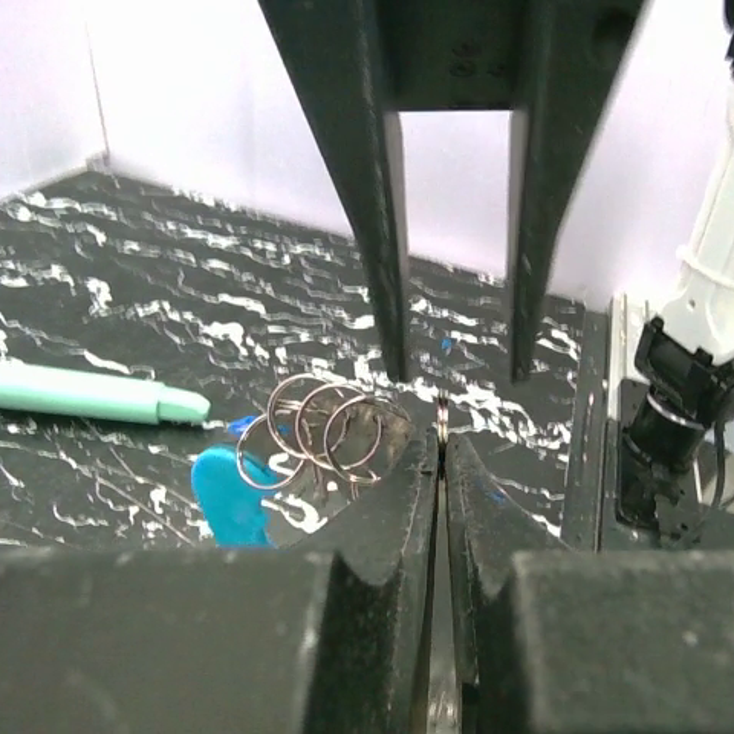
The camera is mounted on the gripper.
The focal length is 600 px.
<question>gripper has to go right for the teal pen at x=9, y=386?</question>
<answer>No</answer>
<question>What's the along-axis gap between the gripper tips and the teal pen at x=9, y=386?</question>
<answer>19.1 centimetres</answer>
